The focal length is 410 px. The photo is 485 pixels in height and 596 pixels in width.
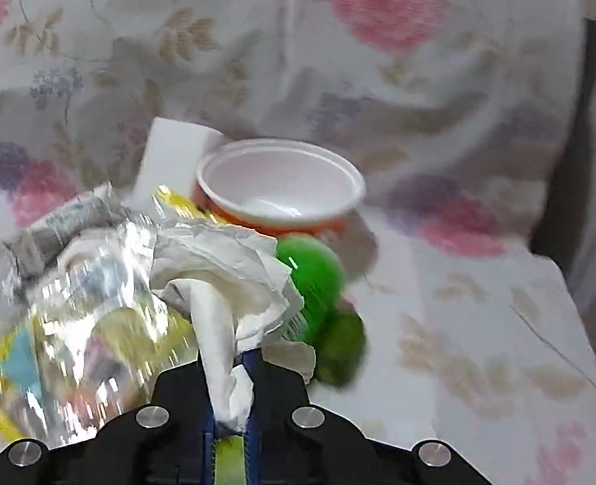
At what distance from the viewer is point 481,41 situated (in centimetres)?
33.2

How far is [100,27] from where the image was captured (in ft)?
1.138

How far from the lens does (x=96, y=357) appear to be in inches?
8.74

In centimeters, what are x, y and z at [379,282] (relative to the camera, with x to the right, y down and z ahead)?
(7.5, 3.6, 36.8)

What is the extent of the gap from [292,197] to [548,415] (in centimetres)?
31.6

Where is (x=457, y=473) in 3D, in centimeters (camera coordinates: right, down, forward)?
(3.4, 4.5, 6.9)

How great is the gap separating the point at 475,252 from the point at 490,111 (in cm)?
14.2

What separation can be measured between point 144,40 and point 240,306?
35.5 cm

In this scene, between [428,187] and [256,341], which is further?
[428,187]

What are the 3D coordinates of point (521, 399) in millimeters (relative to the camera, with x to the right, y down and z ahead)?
(167, 112, 252)

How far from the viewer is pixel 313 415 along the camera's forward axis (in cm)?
8.4

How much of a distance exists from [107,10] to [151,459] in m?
0.424

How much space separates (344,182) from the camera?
38.5 cm

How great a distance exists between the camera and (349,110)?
386 millimetres

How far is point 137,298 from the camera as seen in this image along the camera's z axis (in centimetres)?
23.7

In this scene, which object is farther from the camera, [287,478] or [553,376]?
[553,376]

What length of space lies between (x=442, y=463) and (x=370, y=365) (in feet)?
0.743

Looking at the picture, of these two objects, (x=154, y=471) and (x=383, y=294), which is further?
(x=383, y=294)

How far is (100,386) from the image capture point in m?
0.213

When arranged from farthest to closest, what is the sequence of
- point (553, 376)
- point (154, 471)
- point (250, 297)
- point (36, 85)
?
1. point (36, 85)
2. point (553, 376)
3. point (250, 297)
4. point (154, 471)

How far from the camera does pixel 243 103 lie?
393 mm

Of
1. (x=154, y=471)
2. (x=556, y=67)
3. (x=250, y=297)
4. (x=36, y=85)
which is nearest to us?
(x=154, y=471)

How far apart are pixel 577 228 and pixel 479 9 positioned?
36.1cm
